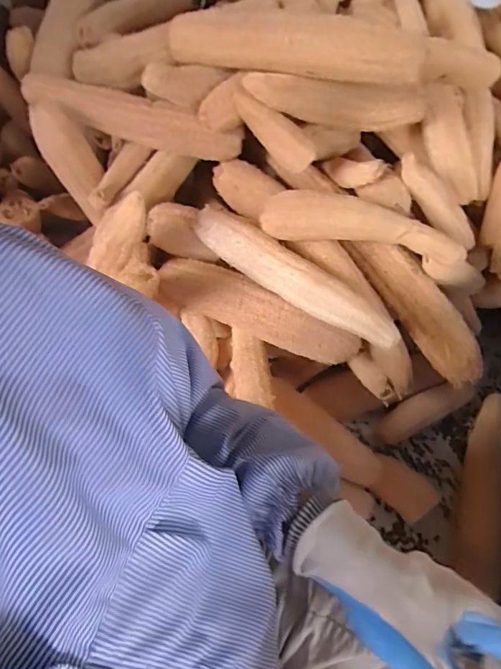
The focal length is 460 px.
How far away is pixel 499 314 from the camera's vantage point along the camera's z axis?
1.168 metres

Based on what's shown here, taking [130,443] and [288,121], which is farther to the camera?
[288,121]

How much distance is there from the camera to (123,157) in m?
0.891

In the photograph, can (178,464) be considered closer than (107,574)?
No

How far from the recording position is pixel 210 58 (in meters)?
0.799

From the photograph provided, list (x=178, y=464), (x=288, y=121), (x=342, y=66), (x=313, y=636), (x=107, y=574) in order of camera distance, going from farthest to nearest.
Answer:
(x=288, y=121)
(x=342, y=66)
(x=313, y=636)
(x=178, y=464)
(x=107, y=574)

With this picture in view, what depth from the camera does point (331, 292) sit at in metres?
0.723

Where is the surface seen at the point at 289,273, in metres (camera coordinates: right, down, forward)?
(0.063, -0.098, 0.745)

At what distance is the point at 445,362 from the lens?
798 millimetres

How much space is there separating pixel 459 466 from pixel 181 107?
0.892 m

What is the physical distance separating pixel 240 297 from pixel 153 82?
384mm

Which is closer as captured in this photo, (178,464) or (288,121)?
(178,464)

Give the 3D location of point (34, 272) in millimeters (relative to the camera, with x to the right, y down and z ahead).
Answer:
(-105, -30, 225)

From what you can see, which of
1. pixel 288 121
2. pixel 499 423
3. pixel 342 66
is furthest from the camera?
pixel 499 423

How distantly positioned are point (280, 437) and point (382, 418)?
679 millimetres

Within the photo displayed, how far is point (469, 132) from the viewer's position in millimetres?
983

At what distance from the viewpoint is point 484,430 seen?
3.249ft

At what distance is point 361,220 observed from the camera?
741mm

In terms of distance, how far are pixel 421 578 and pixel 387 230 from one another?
1.863 ft

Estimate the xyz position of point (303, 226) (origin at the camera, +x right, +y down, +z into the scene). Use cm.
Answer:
(8.5, -17.4, 75.1)

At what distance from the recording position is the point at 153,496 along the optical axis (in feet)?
0.834

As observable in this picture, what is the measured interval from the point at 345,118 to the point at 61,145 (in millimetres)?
524

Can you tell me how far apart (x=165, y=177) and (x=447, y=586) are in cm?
82.2
